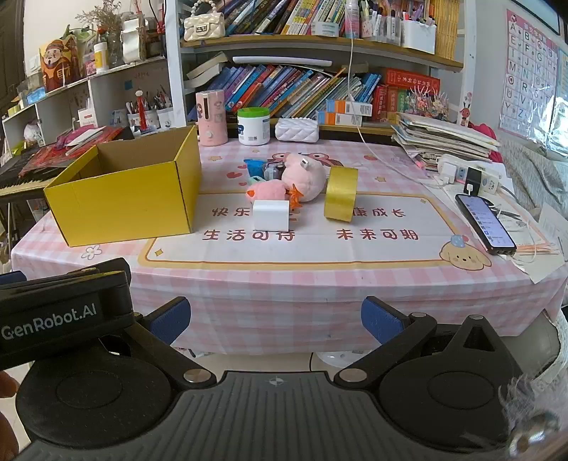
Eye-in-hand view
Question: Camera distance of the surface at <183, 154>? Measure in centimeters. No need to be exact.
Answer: I'd estimate 38 centimeters.

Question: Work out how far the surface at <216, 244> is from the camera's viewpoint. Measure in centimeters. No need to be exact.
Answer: Roughly 37 centimeters.

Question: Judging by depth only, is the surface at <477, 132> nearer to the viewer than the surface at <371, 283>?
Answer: nope

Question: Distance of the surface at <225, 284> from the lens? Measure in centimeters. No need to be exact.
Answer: About 32 centimeters from the camera.

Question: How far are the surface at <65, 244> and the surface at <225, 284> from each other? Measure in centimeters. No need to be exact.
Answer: About 33 centimeters apart.

